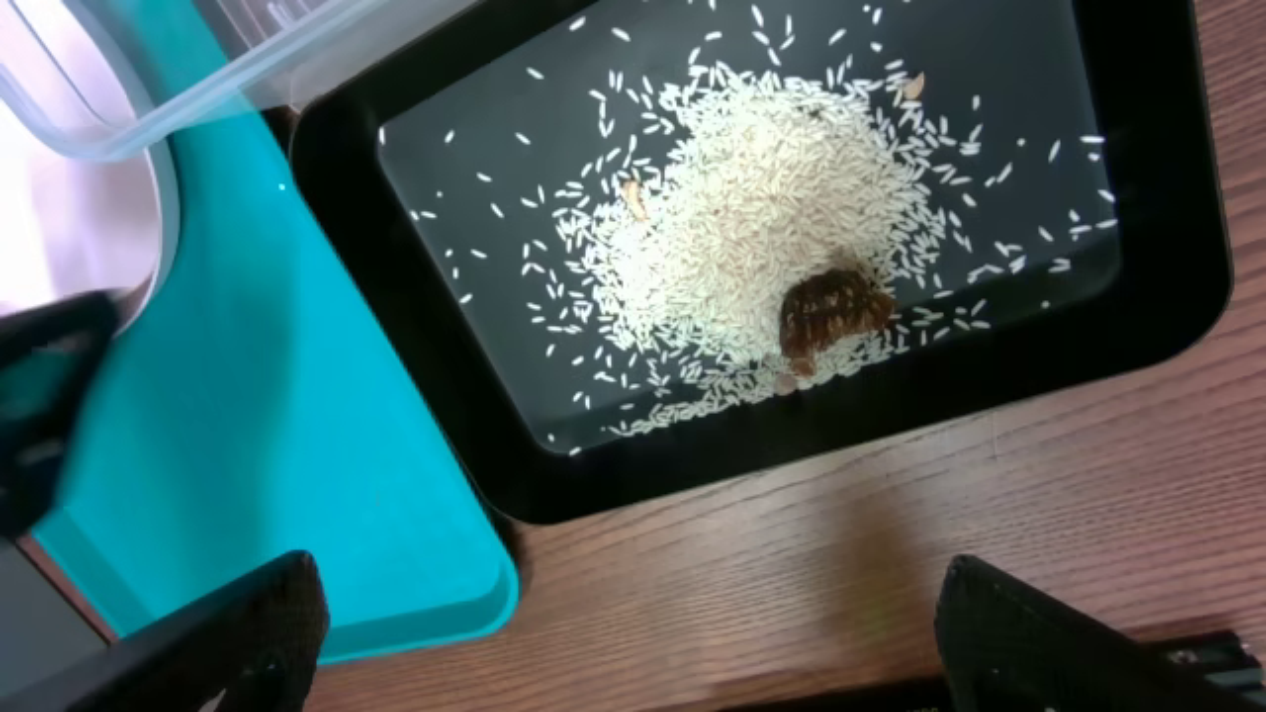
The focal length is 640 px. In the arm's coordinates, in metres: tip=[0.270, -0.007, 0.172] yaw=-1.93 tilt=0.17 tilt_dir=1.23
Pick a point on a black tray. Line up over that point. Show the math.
Black tray: pixel (1144, 307)
Where the gripper would land: (707, 259)
Error right in the image ≈ 0.149 m
Error up in the image ≈ -0.005 m
Image right, in the arm's axes = (cos(yaw), sin(yaw)) = (cos(-1.93), sin(-1.93)) = (-0.352, -0.936)
Image up, in the arm's axes = (-sin(yaw), cos(yaw)) = (0.936, -0.352)
Move = error right × image right + error up × image up = 0.149 × (-0.352, -0.936) + (-0.005) × (0.936, -0.352) = (-0.057, -0.138) m
New position = tip + move = (0.270, -0.007) + (-0.057, -0.138) = (0.213, -0.145) m
Length of the move = √((-0.057)² + (-0.138)²) = 0.149 m
Already lined up (within 0.02 m)? 0.149 ≥ 0.02, so no
